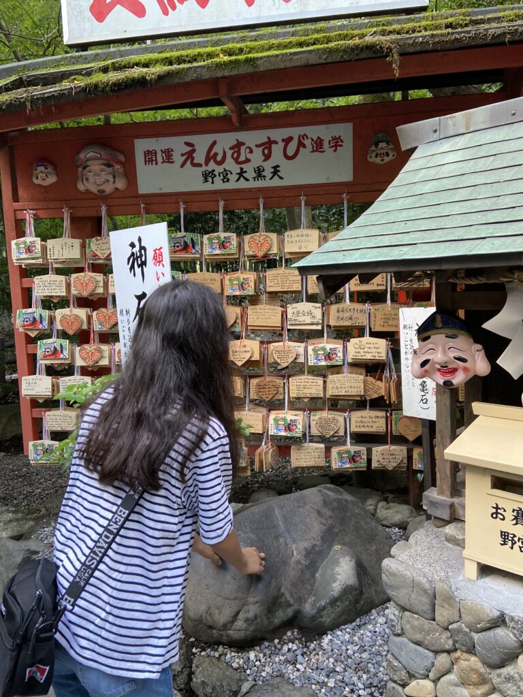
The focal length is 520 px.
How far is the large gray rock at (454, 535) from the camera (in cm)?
277.7
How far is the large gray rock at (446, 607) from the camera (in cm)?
246.1
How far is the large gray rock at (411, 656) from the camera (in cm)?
260.8
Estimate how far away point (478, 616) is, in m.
2.336
